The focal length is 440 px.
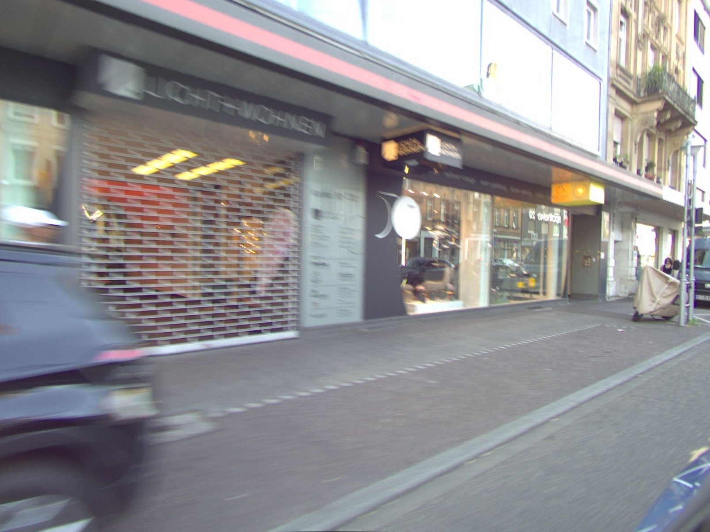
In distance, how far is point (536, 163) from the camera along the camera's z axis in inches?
411

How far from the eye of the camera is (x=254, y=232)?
671 centimetres

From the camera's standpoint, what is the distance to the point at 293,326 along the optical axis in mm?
7275

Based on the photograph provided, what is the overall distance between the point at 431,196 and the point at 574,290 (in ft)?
25.4

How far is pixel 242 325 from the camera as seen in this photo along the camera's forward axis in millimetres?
8046

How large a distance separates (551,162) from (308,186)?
6.15 metres

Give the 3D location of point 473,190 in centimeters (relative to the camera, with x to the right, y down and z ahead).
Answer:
(305, -187, 1157)

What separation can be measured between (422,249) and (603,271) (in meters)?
6.40

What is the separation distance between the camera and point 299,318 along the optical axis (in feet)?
23.9

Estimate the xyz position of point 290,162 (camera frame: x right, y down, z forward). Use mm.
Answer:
(-1119, -1728, 7559)

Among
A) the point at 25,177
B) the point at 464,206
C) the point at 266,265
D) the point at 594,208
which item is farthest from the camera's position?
the point at 594,208

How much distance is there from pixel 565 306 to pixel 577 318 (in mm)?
2511

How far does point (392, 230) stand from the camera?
8.80 m

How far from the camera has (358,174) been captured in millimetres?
8105

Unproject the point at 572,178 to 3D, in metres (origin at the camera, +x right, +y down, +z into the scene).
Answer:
(5.89, -2.29, 12.28)

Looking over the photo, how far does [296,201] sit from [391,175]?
2.29 meters

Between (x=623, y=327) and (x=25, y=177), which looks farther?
(x=623, y=327)

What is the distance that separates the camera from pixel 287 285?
24.7ft

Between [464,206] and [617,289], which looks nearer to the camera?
[464,206]

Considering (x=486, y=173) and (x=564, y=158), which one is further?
(x=486, y=173)

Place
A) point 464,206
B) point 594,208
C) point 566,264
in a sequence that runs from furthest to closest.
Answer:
point 566,264 → point 594,208 → point 464,206

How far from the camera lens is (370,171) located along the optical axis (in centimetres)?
831

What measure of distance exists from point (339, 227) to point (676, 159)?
24071mm
